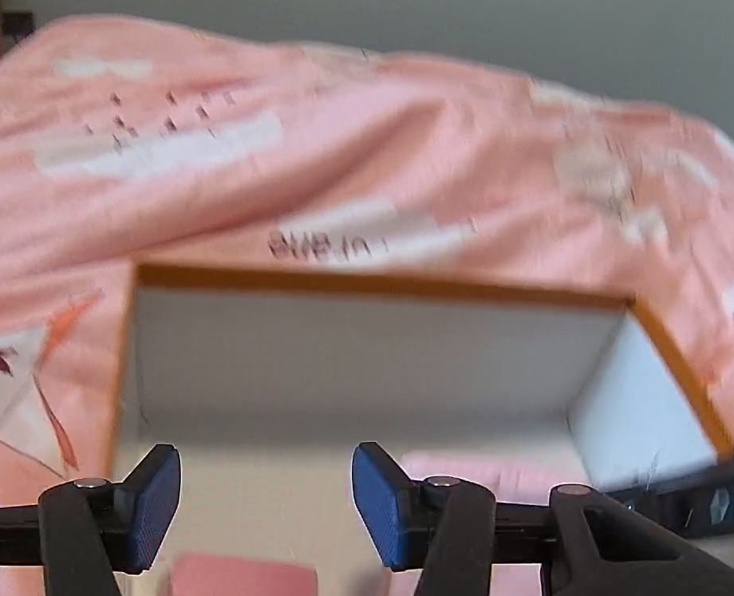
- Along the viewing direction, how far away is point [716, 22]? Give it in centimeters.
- 192.4 cm
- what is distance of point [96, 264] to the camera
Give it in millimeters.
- 378 mm
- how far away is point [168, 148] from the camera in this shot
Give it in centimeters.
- 48.8 cm
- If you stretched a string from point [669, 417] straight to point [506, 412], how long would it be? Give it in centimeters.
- 11.7 cm
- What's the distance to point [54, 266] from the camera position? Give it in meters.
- 0.360 m
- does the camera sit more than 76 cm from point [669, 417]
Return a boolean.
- false
